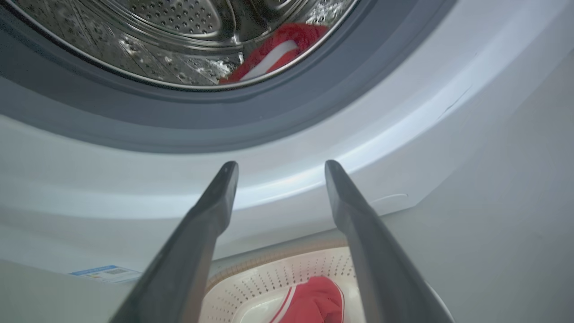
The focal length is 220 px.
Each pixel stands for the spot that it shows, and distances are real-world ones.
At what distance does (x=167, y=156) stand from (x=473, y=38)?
282 millimetres

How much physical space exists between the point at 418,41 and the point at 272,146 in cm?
15.2

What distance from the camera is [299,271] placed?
358 millimetres

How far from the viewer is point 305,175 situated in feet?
0.88

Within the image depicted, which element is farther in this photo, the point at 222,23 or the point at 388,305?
the point at 222,23

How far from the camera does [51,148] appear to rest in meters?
0.17

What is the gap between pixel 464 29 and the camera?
0.17 m

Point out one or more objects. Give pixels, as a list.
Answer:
- drum (179, 26)

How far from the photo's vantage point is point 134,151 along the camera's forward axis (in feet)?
0.61

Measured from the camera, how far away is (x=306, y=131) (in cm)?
21.8

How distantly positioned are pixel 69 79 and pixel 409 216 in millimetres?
585

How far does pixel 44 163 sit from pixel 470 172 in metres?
0.78

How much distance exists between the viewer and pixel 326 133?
22.9 cm

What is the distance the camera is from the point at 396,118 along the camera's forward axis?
0.23 meters

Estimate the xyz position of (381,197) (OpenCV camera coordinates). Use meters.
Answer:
(0.155, 0.067, 0.354)

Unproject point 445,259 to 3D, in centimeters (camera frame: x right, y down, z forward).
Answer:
(32.1, 20.9, 43.0)

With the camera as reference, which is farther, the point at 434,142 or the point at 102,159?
the point at 434,142

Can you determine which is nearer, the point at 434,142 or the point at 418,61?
the point at 418,61
